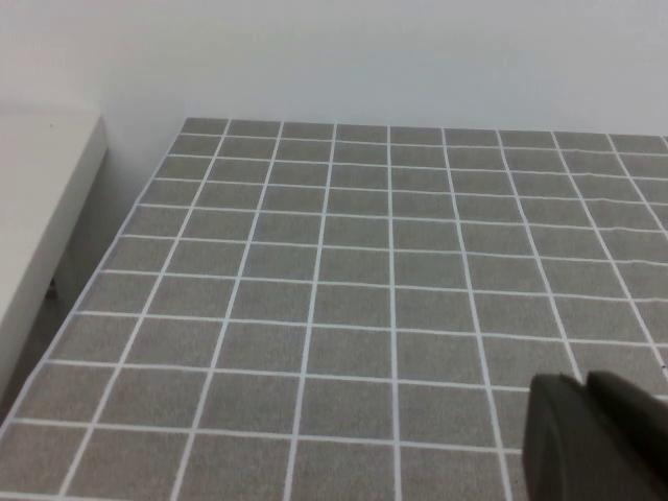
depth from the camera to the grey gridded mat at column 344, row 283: 39.6 cm
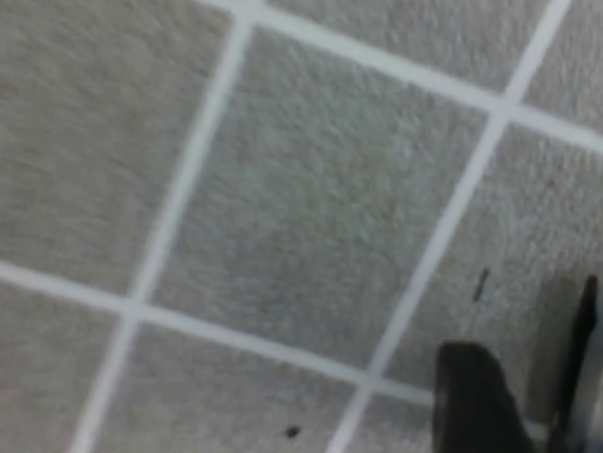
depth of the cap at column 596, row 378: 11.2 cm
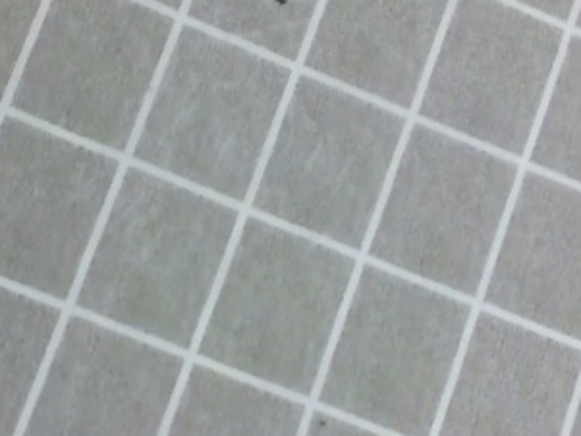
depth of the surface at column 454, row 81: 37.8 cm
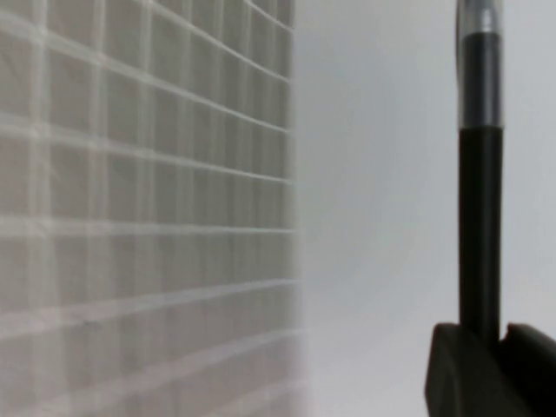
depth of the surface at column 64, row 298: 28.4 cm
